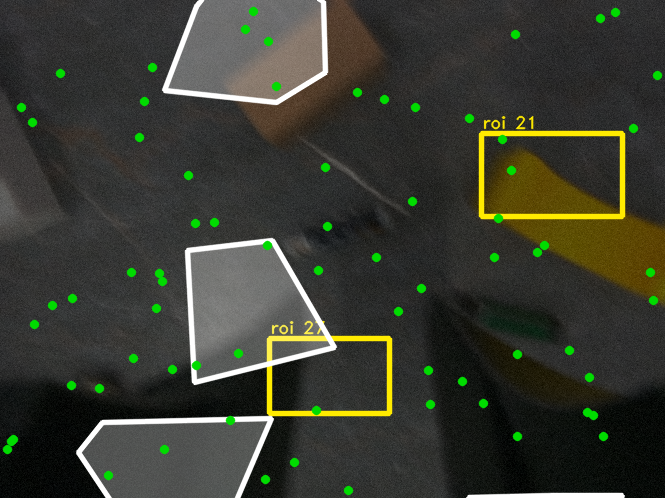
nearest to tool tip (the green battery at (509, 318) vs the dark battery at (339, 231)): The dark battery
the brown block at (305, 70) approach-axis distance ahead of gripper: 6.0 cm
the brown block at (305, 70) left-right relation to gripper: Left
